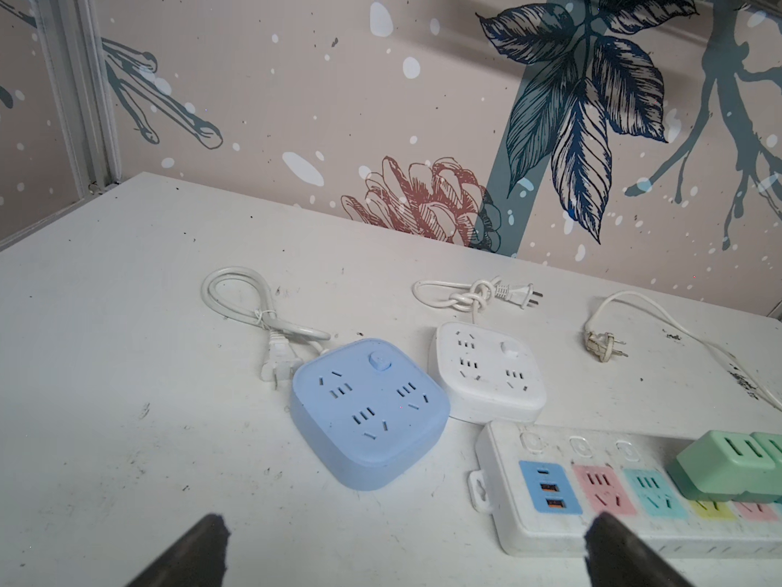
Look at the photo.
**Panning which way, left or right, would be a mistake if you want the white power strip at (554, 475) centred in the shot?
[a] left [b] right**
[a] left

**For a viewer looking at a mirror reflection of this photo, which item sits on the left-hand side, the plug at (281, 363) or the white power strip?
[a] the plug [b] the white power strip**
[b] the white power strip

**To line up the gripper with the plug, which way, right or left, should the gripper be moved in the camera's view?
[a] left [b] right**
[a] left

